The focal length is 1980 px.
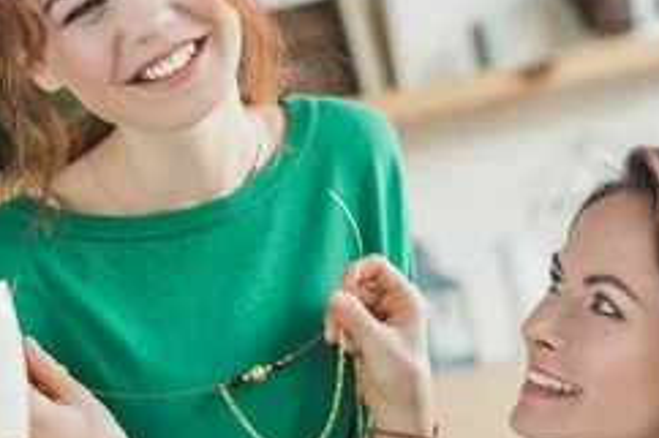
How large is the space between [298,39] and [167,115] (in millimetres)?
2095

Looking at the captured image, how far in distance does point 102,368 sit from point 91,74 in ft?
0.66

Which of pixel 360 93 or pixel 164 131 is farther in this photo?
pixel 360 93

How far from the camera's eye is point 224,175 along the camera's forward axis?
4.53 ft

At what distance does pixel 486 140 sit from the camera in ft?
11.9

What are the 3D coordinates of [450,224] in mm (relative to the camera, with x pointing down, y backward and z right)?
(10, -3603, 220)

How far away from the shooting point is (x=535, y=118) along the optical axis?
367 cm

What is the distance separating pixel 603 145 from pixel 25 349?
8.45 ft

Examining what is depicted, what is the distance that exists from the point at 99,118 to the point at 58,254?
128mm

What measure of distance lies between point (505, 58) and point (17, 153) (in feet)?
7.53

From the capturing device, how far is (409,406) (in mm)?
1364

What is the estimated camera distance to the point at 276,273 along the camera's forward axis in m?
1.37

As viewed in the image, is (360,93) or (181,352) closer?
(181,352)

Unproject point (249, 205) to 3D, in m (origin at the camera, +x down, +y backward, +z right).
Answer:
(-0.01, -1.38, -0.06)

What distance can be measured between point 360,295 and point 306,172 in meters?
0.12

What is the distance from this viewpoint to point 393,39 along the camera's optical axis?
342cm

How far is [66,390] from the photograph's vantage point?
123 centimetres

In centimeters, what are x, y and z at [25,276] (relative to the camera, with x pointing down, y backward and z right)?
(4, -134, -20)

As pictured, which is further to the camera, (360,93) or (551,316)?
(360,93)

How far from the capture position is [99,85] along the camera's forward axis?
1282 millimetres

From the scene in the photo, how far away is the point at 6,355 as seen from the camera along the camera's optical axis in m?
1.09
